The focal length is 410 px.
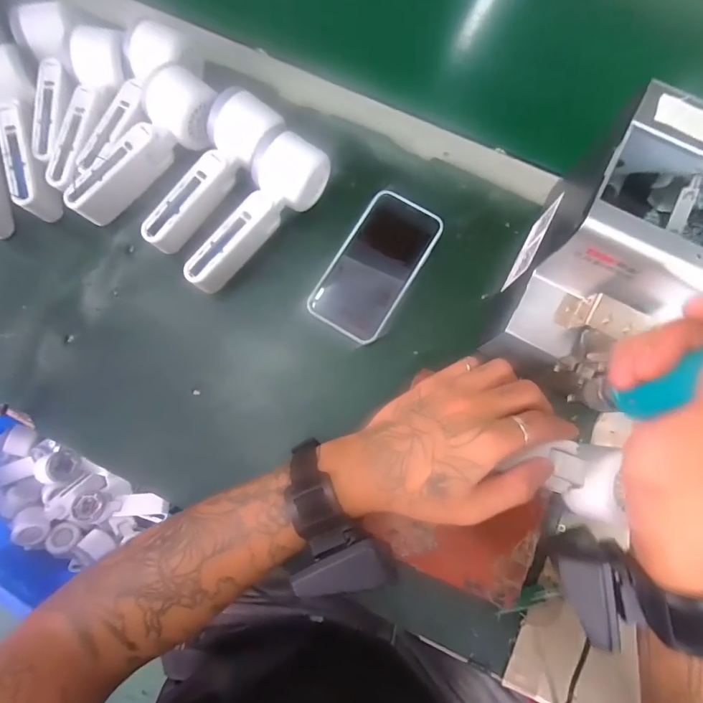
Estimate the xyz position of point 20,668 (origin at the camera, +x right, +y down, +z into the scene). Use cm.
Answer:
(-19.4, 18.6, 24.1)

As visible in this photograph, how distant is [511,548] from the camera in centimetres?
31.1

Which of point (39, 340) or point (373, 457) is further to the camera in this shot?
point (39, 340)

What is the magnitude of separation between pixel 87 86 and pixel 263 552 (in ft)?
1.432

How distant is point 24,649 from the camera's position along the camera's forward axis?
0.247 m

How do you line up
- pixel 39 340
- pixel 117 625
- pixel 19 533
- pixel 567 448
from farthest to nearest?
pixel 19 533 > pixel 39 340 > pixel 567 448 > pixel 117 625

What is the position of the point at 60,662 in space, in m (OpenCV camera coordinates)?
(-0.173, 0.185, 0.244)

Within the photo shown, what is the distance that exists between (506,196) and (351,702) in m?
0.506

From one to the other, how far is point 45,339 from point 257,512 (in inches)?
10.60

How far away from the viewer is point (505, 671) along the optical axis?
329 millimetres

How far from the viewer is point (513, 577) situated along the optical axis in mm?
306

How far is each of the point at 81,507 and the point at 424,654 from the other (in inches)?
24.47

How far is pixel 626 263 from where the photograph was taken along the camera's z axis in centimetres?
26.0

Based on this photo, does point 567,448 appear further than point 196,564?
Yes

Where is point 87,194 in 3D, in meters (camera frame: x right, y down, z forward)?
(-0.233, -0.139, 0.362)

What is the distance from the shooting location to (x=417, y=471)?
0.271 meters

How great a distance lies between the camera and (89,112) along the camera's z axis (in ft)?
1.237

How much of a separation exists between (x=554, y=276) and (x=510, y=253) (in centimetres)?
10.4

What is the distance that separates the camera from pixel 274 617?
439mm

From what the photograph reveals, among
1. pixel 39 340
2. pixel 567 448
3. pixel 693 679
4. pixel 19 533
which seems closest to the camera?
pixel 693 679

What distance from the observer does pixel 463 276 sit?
407 mm

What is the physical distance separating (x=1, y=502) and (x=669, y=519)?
98.0 cm

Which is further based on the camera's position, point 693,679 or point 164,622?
point 164,622
